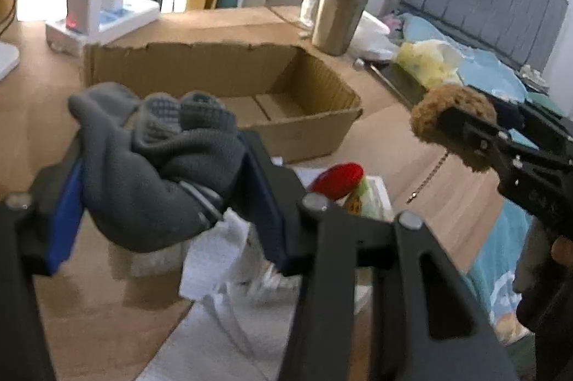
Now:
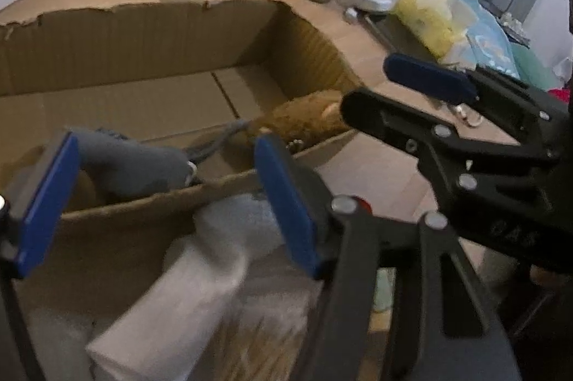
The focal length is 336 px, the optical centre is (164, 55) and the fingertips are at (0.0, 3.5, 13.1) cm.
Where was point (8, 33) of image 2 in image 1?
[126, 53]
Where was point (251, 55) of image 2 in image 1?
[279, 85]
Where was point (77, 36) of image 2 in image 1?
[168, 60]
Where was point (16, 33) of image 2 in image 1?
[131, 54]
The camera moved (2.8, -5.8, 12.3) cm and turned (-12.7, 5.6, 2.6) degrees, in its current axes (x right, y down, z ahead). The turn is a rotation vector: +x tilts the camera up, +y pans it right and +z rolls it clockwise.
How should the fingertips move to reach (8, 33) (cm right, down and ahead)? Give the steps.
In image 1: (126, 53)
Lens distortion: too large to triangulate
Depth by eye ~ 19.7 cm
Right of the camera ~ -9.9 cm
Down from the camera ~ -1.4 cm
Offset = (right, down, depth) - fingertips = (-9.9, -1.4, 19.7) - (0.0, 3.5, 13.1) = (-9.9, -4.9, 6.6) cm
Between the fingers? no
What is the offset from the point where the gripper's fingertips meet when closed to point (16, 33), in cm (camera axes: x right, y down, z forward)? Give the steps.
In image 1: (131, 54)
Lens distortion: too large to triangulate
Depth by eye ~ 19.9 cm
Right of the camera ~ -9.4 cm
Down from the camera ~ -1.4 cm
Offset = (right, down, depth) - fingertips = (-9.4, -1.4, 19.9) - (0.0, 3.5, 13.1) = (-9.4, -4.9, 6.8) cm
Between the fingers? no
